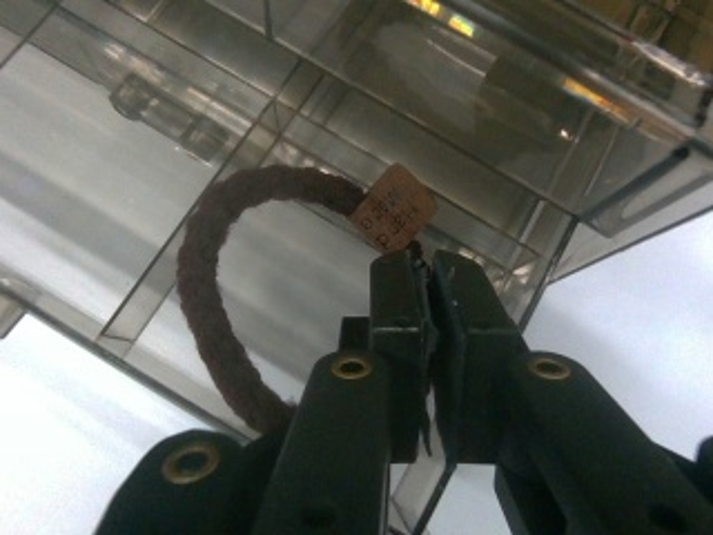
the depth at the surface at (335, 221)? Looks like 0.166 metres.
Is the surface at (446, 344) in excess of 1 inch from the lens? Yes
